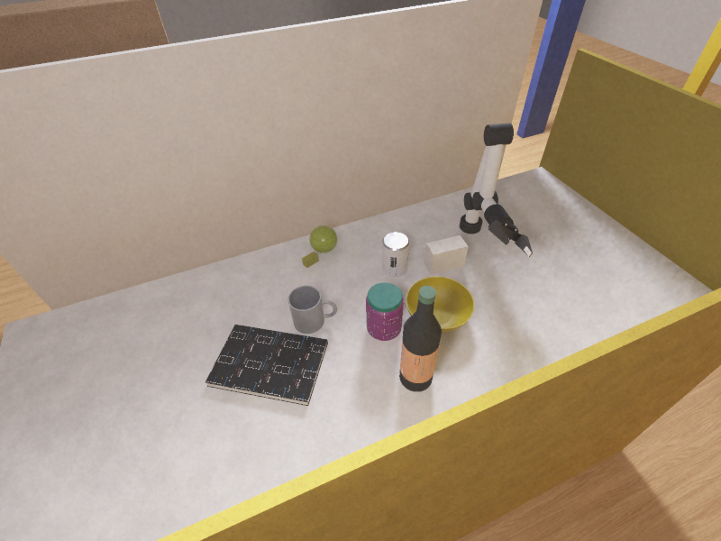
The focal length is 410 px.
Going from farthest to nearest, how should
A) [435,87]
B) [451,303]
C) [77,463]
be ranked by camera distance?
[435,87], [451,303], [77,463]

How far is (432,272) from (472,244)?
18.5 centimetres

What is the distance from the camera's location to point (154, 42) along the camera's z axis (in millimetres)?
1492

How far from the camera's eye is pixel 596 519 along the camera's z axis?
1464 mm

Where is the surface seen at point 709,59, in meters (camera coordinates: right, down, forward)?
(1.343, -0.813, 1.569)

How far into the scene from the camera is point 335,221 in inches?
63.72

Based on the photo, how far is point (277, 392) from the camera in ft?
2.98

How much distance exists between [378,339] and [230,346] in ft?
1.19

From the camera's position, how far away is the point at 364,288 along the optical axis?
3.745 feet

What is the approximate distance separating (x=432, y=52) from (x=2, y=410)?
1.50 metres

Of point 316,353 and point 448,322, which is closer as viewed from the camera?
point 316,353

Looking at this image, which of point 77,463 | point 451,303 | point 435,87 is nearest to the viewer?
point 77,463

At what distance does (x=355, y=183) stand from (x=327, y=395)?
86.5 cm

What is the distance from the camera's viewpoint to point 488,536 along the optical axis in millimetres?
1437

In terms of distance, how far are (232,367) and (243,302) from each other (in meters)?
0.21

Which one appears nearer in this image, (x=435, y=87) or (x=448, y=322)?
(x=448, y=322)

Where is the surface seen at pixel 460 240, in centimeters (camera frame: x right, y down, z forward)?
(28.1, -8.5, 115.0)

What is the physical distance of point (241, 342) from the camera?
1005 mm

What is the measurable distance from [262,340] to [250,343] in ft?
0.09

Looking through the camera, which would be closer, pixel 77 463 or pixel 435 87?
pixel 77 463

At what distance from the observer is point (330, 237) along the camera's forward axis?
1195 millimetres

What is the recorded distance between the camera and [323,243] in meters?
1.19

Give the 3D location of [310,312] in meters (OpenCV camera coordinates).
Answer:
(-0.120, 0.101, 0.982)
